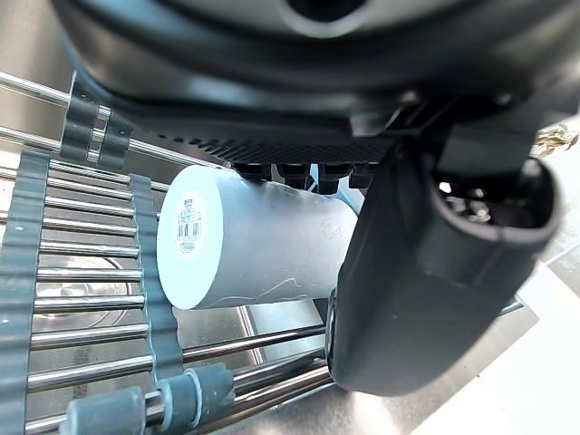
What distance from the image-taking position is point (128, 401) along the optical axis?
0.075 m

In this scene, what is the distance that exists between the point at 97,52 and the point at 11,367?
0.111m

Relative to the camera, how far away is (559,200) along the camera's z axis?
0.141 feet

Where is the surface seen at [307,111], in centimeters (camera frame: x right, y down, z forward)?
(0.1, -2.1, 4.7)

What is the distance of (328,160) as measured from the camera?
0.076 metres

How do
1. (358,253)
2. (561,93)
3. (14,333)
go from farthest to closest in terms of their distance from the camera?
(14,333) → (358,253) → (561,93)

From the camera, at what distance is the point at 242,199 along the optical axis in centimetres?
10.7

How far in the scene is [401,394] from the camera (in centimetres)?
7.5

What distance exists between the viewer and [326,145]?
61 millimetres

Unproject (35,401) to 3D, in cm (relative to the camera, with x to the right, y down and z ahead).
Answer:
(-9.7, 6.1, 9.5)

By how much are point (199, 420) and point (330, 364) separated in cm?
4.3

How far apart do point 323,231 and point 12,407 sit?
12.5 centimetres

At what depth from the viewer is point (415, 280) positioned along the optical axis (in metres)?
0.049

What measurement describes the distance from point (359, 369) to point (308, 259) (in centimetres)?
5.9

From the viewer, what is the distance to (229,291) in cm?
10.4

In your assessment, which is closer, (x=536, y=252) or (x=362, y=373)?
(x=536, y=252)

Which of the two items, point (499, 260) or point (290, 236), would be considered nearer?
point (499, 260)

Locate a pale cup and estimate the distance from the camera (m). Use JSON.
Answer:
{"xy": [244, 240], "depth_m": 0.102}
